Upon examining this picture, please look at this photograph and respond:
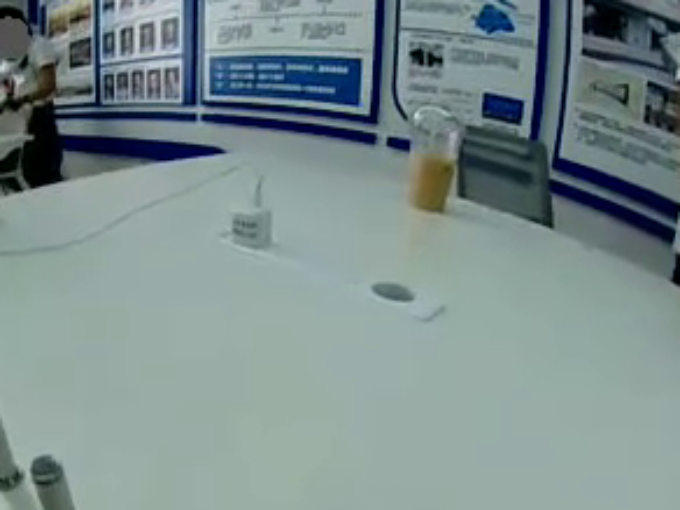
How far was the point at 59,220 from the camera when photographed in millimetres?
581

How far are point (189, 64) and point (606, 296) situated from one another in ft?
9.697

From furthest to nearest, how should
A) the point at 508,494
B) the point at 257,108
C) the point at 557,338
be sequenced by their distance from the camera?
the point at 257,108, the point at 557,338, the point at 508,494

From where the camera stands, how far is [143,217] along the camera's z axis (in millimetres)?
607

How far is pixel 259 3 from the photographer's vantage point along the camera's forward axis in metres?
2.529

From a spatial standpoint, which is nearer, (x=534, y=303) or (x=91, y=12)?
(x=534, y=303)

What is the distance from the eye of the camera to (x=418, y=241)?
645 millimetres

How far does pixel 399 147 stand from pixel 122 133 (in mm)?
2275

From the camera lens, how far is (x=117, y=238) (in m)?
0.519

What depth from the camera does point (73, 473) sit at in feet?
0.626

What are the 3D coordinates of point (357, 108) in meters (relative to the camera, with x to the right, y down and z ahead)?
(0.114, -0.744, 2.416)

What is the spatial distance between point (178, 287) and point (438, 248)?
350 millimetres

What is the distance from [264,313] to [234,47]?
271.7 centimetres

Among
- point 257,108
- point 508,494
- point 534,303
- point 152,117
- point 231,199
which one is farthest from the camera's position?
point 152,117

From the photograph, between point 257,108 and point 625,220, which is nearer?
point 625,220

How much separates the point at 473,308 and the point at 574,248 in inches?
18.23

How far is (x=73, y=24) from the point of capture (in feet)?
11.415

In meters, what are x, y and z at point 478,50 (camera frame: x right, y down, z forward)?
(0.647, -0.929, 2.006)

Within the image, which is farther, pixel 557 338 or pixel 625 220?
pixel 625 220

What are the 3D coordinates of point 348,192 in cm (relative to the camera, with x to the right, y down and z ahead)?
(1.7, -11.3, 87.7)

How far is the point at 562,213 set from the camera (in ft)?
6.509

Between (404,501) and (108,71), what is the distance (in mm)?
3979

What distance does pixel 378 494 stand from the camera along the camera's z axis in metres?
0.216
